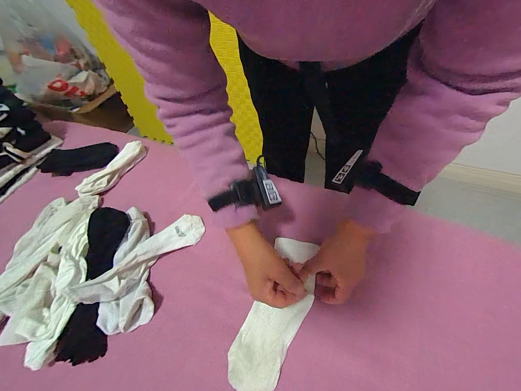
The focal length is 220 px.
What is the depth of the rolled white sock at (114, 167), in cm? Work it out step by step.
Endpoints: (80, 197), (144, 145)
Real size ≈ 21.3 cm
Apparent size = √((144 - 80)² + (197 - 145)²) = 82 px
Depth = focal length × real size / apparent size = 220 × 21.3 / 82 = 57.1 cm
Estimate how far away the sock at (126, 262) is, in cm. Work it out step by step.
Endpoints: (80, 302), (197, 216)
Real size ≈ 27.2 cm
Apparent size = √((197 - 80)² + (302 - 216)²) = 145 px
Depth = focal length × real size / apparent size = 220 × 27.2 / 145 = 41.3 cm
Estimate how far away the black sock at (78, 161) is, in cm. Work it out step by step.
Endpoints: (37, 166), (117, 154)
Real size ≈ 25.6 cm
Apparent size = √((117 - 37)² + (166 - 154)²) = 81 px
Depth = focal length × real size / apparent size = 220 × 25.6 / 81 = 69.5 cm
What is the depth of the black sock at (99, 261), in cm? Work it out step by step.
Endpoints: (115, 208), (75, 365)
Real size ≈ 30.4 cm
Apparent size = √((115 - 75)² + (365 - 208)²) = 162 px
Depth = focal length × real size / apparent size = 220 × 30.4 / 162 = 41.3 cm
